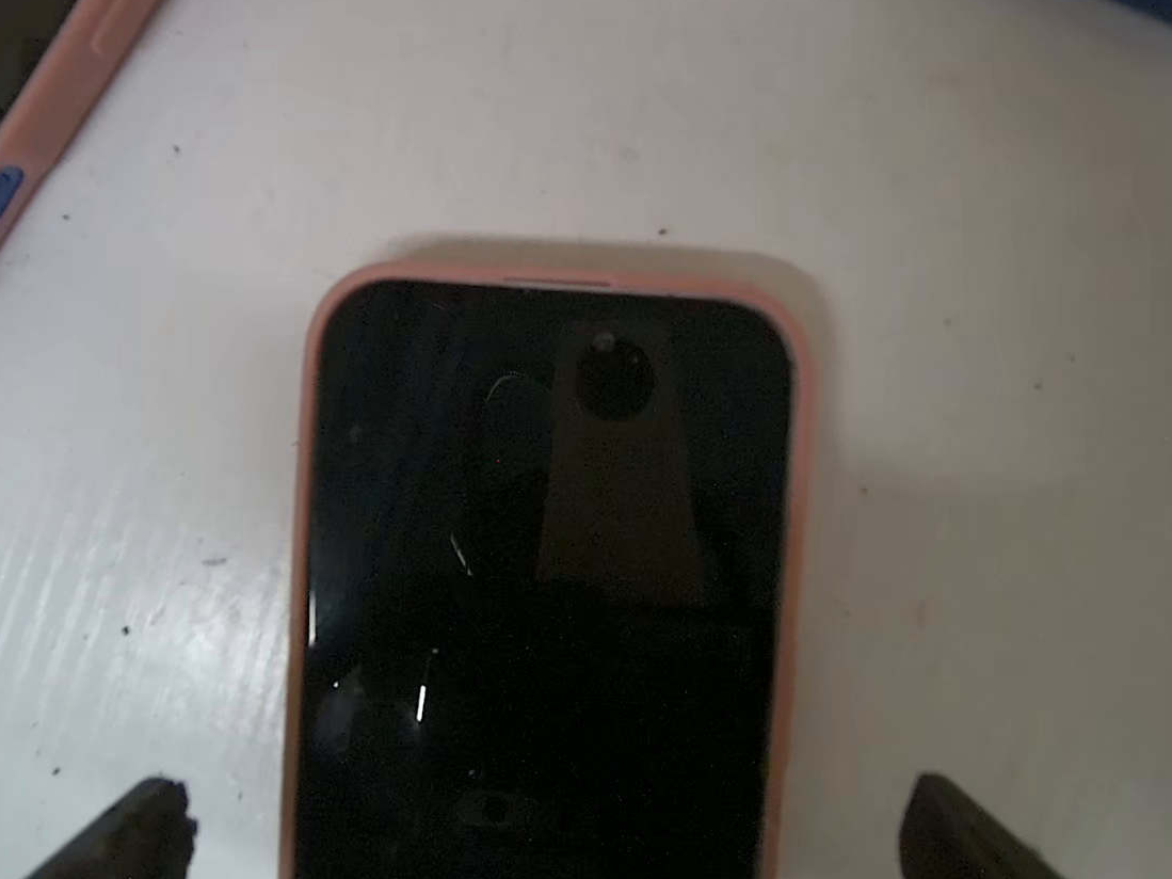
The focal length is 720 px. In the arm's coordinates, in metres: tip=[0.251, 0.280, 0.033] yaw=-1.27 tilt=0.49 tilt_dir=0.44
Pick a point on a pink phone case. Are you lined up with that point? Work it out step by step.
Pink phone case: at (546, 619)
Going straight down, the gripper lands at: (540, 775)
Error right in the picture ≈ 0.001 m
Error up in the picture ≈ 0.023 m
Picture right, in the arm's axes = (cos(yaw), sin(yaw)) = (cos(-1.27), sin(-1.27)) = (0.296, -0.955)
Picture up, in the arm's axes = (-sin(yaw), cos(yaw)) = (0.955, 0.296)
Move = error right * picture right + error up * picture up = 0.001 * (0.296, -0.955) + 0.023 * (0.955, 0.296) = (0.022, 0.006) m
New position = tip + move = (0.251, 0.280) + (0.022, 0.006) = (0.273, 0.286) m
Length of the move = sqrt(0.022^2 + 0.006^2) = 0.023 m
Lined up (within 0.02 m)? 0.023 >= 0.02, so no
